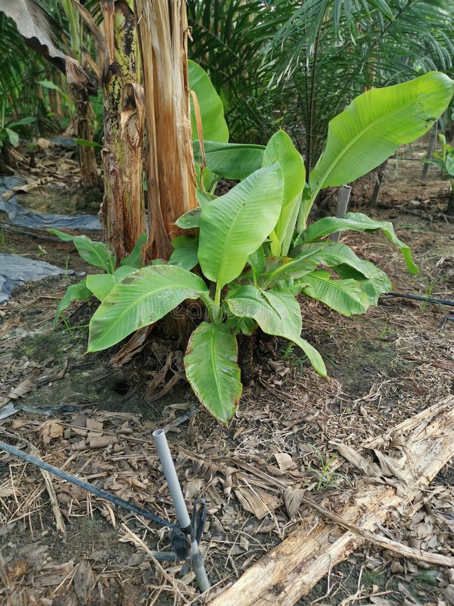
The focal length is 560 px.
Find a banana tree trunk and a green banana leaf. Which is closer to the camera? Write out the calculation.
Banana tree trunk: at (86, 135), depth: about 328.8 cm
Green banana leaf: at (290, 188), depth: about 164.9 cm
Compare the depths: 164.9 < 328.8
Answer: green banana leaf
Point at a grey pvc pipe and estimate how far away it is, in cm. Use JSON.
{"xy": [179, 504], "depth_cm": 110.0}
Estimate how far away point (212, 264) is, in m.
1.519
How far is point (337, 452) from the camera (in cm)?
151.2
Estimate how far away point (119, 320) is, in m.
1.376
